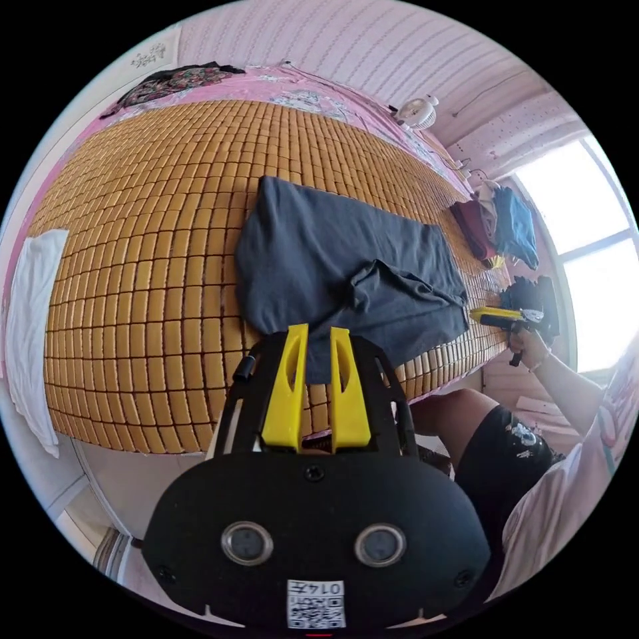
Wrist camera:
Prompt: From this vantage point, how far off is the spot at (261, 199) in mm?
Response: 252

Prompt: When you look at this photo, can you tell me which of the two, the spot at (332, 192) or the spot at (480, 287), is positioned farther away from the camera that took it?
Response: spot at (480, 287)

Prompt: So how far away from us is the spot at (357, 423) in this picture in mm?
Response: 66

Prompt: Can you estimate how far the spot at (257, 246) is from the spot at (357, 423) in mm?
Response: 259

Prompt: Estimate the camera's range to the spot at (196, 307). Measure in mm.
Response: 212

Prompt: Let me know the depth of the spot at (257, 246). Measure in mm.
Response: 248

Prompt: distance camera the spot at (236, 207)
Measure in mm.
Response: 251

